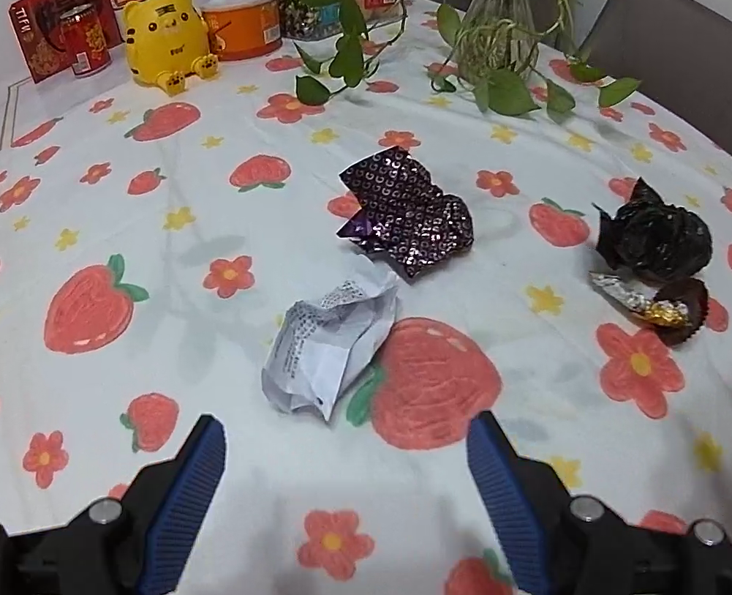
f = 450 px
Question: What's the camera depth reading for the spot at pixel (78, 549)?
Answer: 59 mm

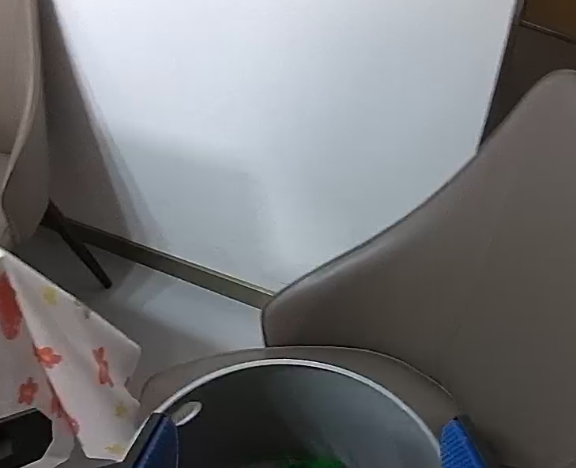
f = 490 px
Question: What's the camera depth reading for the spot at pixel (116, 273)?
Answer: 1371 mm

